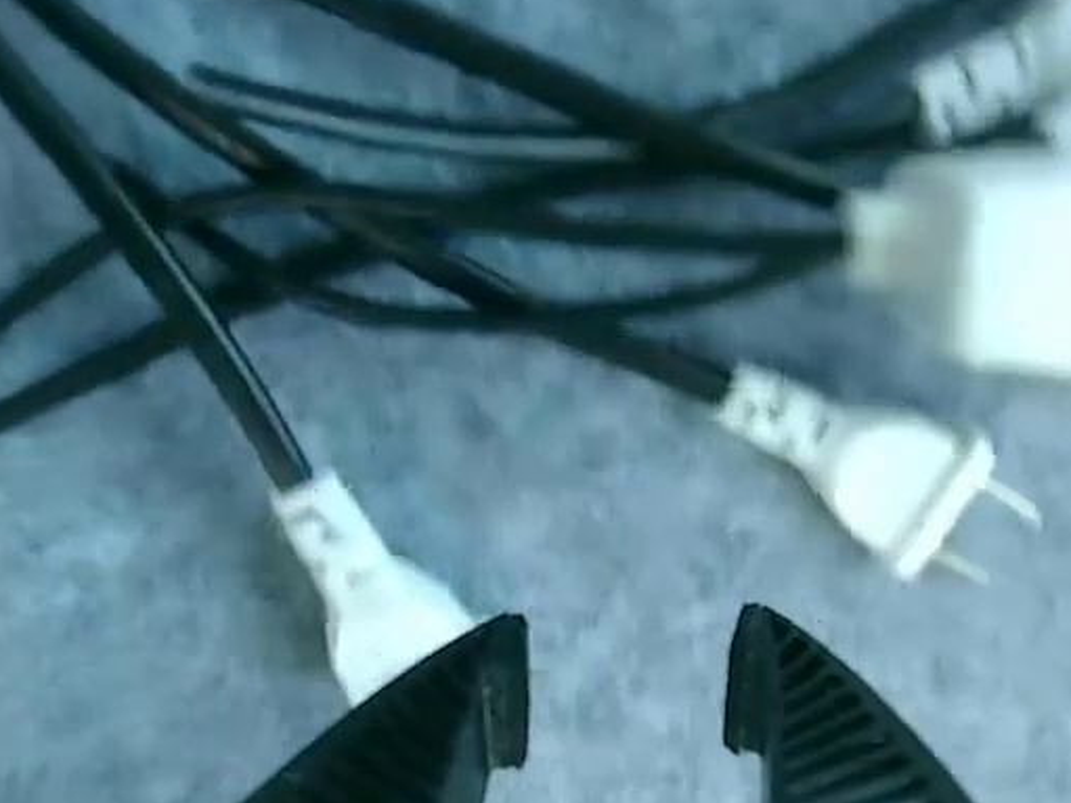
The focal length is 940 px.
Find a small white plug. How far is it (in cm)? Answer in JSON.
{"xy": [898, 474], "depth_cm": 13.7}
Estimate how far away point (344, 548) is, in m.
0.133
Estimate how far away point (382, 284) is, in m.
0.129
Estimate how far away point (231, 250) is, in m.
0.123
